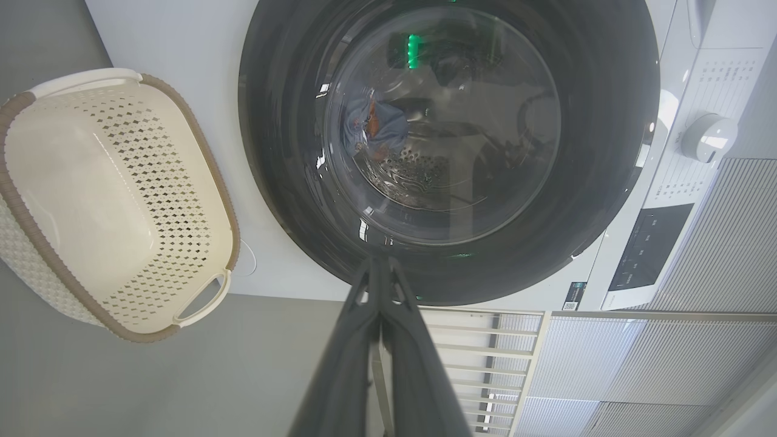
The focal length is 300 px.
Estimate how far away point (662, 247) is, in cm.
40.7
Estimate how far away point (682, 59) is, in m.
0.266
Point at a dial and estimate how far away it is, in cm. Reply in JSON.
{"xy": [708, 137], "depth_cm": 29.6}
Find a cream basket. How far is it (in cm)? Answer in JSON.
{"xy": [108, 193], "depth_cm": 41.0}
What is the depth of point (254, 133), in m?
0.347
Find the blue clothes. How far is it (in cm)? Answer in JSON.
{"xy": [373, 127], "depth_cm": 39.7}
